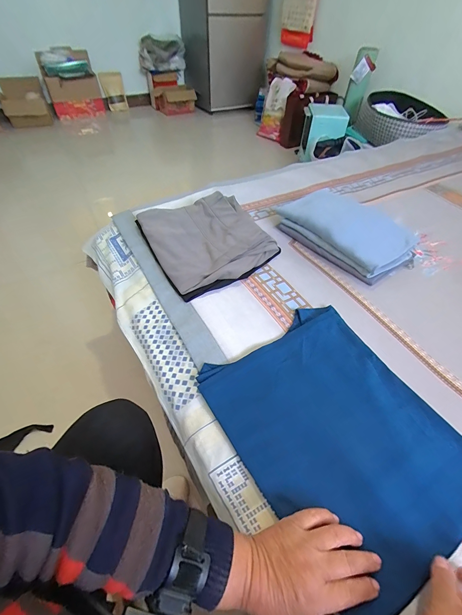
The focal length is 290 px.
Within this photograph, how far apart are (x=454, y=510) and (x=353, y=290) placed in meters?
0.362

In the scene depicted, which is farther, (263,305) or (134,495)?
(263,305)

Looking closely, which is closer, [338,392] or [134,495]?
[134,495]

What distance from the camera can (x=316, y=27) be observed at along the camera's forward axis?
2112mm

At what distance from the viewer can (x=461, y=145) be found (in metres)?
1.090

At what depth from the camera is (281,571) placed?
0.920ft

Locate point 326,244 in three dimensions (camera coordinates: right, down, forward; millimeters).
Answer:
(204, -135, 627)

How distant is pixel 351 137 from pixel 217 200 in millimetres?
1429

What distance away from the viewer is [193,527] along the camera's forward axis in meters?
0.288

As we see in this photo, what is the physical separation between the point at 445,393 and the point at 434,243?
0.410 meters

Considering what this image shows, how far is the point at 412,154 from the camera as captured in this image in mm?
1025

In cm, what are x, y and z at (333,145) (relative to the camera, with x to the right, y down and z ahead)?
(58.9, -93.8, 168.6)

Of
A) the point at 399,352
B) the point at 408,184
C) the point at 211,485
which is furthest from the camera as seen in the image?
the point at 408,184

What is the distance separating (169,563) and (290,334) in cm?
33.2

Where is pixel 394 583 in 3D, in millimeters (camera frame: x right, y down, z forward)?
(167, 283, 298)

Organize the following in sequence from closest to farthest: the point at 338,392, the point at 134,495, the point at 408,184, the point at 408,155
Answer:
the point at 134,495 → the point at 338,392 → the point at 408,184 → the point at 408,155

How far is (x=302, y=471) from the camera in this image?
0.377 meters

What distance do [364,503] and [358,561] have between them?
0.059 meters

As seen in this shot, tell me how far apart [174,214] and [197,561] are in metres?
0.619

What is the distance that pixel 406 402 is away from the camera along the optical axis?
1.379 ft

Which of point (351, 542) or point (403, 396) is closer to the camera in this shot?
point (351, 542)

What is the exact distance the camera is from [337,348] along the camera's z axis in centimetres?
47.5

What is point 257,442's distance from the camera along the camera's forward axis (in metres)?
0.406
